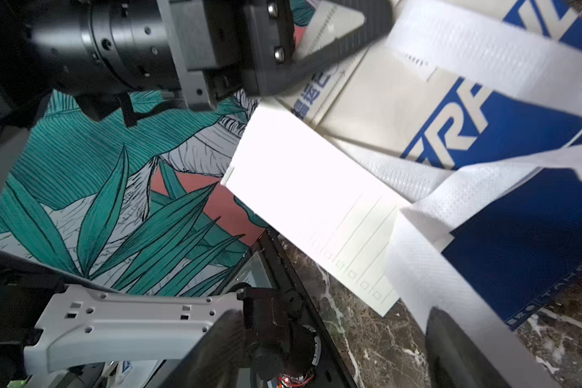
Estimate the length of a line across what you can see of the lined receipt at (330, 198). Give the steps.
Actual size ~ 6.9 cm
Edges: (294, 244), (358, 165)
Apparent size = sqrt((358 - 294)**2 + (244 - 165)**2) = 102 px
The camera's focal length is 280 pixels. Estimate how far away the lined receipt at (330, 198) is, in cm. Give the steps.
Distance from the camera = focal length * actual size / apparent size = 280 * 6.9 / 102 = 18.9 cm
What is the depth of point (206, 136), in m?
0.56
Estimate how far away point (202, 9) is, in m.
0.12
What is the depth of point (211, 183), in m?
0.59
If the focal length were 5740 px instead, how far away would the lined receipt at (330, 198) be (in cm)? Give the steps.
Distance from the camera = focal length * actual size / apparent size = 5740 * 6.9 / 102 = 388.3 cm
